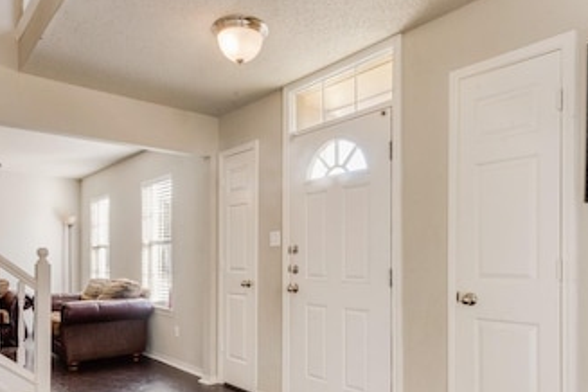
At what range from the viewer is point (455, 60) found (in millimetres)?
2623

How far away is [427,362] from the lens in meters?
2.53

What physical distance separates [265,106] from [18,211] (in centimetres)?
567

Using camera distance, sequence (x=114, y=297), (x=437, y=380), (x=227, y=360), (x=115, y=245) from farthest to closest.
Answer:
(x=115, y=245) → (x=114, y=297) → (x=227, y=360) → (x=437, y=380)

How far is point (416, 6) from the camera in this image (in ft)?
8.55

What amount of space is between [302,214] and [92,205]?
545 cm

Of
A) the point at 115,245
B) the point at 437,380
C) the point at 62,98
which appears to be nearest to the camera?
the point at 437,380

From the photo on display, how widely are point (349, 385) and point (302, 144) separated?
171cm

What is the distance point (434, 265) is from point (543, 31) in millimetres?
1206

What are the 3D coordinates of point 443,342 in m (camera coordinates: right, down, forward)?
(0.80, 0.80, 2.47)

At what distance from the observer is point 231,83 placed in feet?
11.6

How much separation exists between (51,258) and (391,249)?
22.6 ft

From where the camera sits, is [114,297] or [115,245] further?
[115,245]

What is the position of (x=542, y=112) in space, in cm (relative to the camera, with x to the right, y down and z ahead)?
(112, -36, 226)

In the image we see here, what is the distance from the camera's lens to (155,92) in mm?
3664

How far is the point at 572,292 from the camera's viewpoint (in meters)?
2.06

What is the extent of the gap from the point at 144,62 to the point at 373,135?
1561mm

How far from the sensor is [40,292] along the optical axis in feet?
10.2

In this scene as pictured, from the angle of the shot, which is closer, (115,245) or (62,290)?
(115,245)

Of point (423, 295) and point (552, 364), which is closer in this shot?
point (552, 364)

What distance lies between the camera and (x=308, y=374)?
321 cm

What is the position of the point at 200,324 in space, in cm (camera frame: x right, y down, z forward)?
(-93, 129, 441)

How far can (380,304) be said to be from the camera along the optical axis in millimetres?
2820
